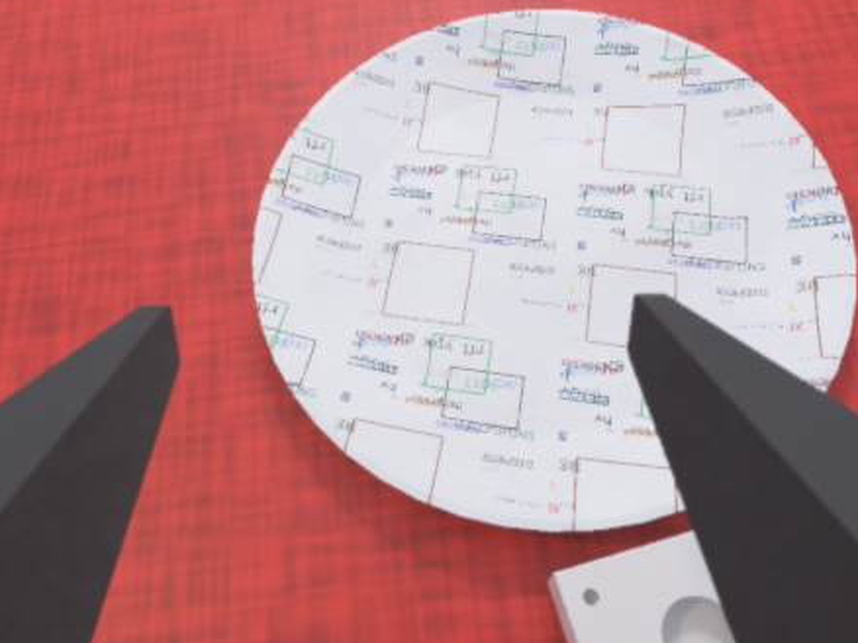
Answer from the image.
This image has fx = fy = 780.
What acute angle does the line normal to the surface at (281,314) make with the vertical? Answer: 28°
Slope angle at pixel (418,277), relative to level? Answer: 0°
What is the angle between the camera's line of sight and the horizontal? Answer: 66°
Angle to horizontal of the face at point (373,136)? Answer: 21°
